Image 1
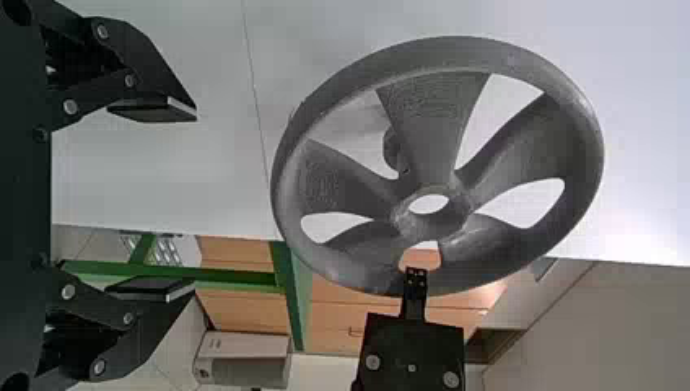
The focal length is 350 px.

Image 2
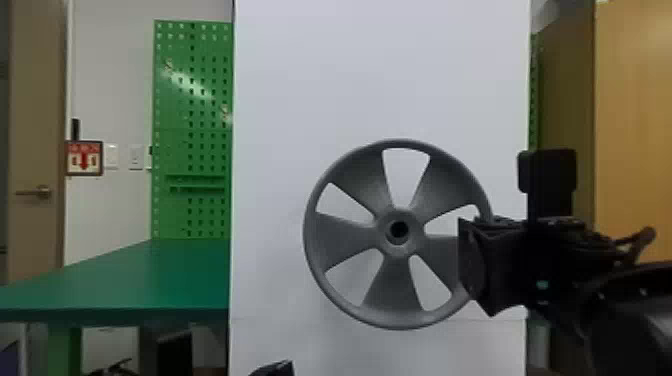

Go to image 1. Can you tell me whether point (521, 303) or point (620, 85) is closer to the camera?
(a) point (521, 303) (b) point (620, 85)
(b)
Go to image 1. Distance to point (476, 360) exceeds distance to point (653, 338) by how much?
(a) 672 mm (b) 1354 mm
(b)
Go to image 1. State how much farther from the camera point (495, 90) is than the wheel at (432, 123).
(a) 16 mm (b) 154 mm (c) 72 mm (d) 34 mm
(b)
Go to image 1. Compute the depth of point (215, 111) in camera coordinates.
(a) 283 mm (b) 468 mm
(b)
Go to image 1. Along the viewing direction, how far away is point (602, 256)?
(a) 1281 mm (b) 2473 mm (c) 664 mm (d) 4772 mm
(c)
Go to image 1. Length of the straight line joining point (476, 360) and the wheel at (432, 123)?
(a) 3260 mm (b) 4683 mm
(a)
